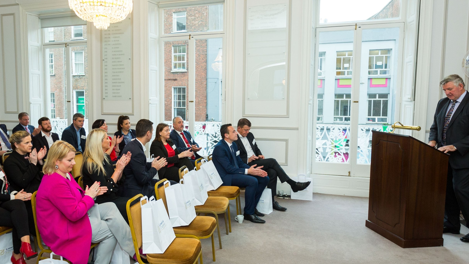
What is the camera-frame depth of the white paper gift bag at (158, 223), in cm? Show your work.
Edges: (159, 199), (160, 253)
Physical size across the view ≈ 37.7 cm
Apparent size = √((160 − 159)² + (253 − 199)²) = 54 px
Focal length ≈ 360 px
Depth = focal length × physical size / apparent size = 360 × 37.7 / 54 = 251.3 cm
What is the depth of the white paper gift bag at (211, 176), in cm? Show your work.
Edges: (204, 162), (217, 188)
Physical size across the view ≈ 33.7 cm
Apparent size = √((217 − 204)² + (188 − 162)²) = 29 px
Depth = focal length × physical size / apparent size = 360 × 33.7 / 29 = 418.3 cm
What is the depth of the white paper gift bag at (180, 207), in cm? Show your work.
Edges: (174, 183), (185, 225)
Physical size across the view ≈ 36.7 cm
Apparent size = √((185 − 174)² + (225 − 183)²) = 43 px
Depth = focal length × physical size / apparent size = 360 × 36.7 / 43 = 307.3 cm
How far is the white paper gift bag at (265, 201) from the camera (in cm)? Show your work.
Edges: (265, 188), (267, 214)
Physical size across the view ≈ 35.7 cm
Apparent size = √((267 − 265)² + (214 − 188)²) = 26 px
Depth = focal length × physical size / apparent size = 360 × 35.7 / 26 = 494.3 cm
